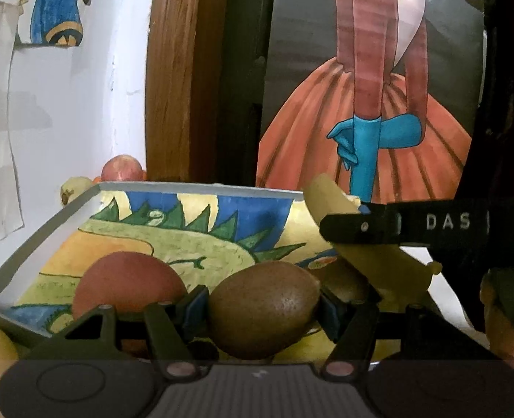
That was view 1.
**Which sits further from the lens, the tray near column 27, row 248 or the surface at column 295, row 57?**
The surface at column 295, row 57.

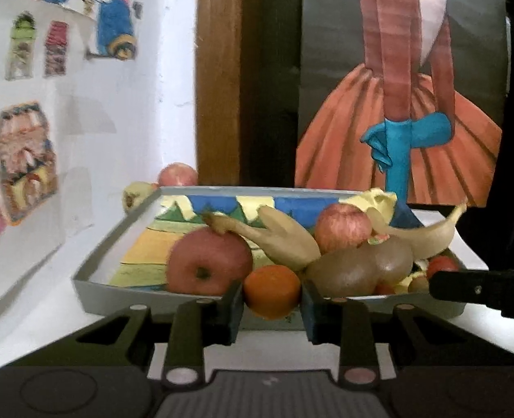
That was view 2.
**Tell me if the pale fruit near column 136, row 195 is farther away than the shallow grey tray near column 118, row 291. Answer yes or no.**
Yes.

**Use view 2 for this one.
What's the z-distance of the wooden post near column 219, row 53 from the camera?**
Approx. 46.5 cm.

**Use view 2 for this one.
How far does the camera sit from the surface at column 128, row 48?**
Approx. 37.2 cm.

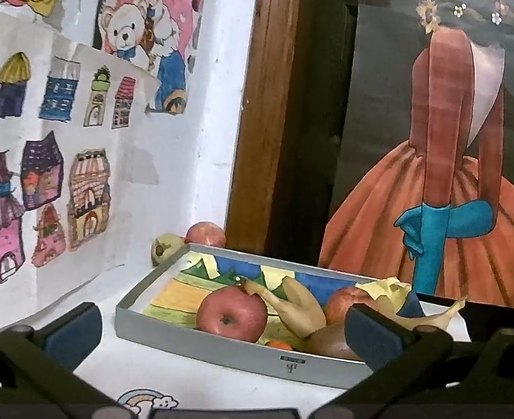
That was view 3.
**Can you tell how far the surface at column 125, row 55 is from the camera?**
Approx. 39.7 cm.

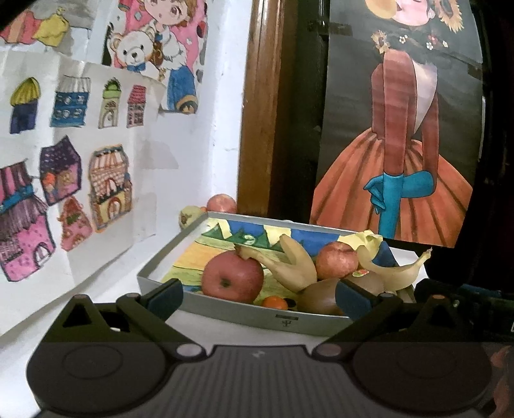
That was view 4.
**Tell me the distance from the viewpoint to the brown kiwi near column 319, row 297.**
Approx. 24.0 cm.

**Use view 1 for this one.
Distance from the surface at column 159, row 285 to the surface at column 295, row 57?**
Approx. 57.0 cm.

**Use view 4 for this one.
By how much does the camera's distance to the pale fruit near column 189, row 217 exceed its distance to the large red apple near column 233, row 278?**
Approx. 20.3 cm.

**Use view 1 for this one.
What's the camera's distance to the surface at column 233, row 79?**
Approx. 56.7 cm.

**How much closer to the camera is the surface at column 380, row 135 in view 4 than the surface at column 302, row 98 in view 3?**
14.7 cm.

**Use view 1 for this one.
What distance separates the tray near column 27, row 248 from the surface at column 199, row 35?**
Approx. 38.2 cm.

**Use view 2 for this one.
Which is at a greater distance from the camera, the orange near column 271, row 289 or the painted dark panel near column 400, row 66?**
The painted dark panel.

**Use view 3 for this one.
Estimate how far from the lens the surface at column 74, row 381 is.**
Approx. 6.6 cm.

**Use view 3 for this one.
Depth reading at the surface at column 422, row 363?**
Approx. 7.8 cm.

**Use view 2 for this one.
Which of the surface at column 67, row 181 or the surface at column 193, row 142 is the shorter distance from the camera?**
The surface at column 67, row 181.

